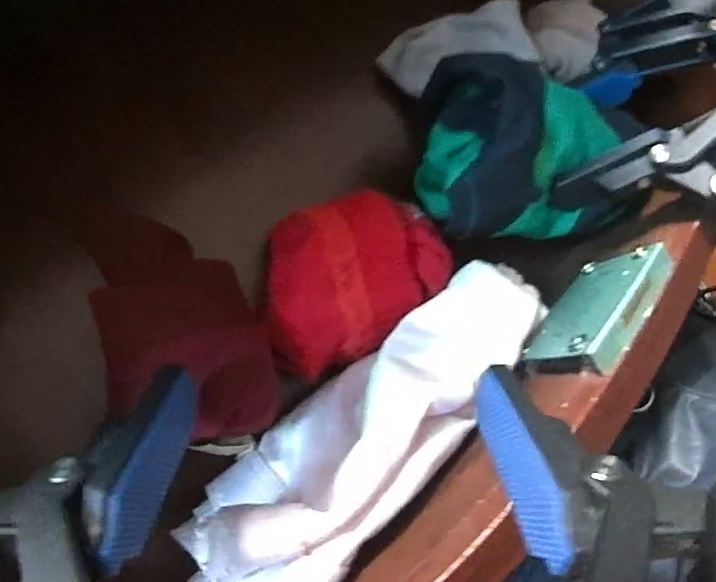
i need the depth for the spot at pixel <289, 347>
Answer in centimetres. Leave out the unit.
15.1

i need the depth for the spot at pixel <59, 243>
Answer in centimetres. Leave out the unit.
13.8

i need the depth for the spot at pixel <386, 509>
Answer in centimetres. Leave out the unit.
11.2

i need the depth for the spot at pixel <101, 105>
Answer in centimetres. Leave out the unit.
14.6

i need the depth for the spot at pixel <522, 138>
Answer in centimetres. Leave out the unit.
12.2

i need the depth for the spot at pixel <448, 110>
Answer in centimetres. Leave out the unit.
14.0

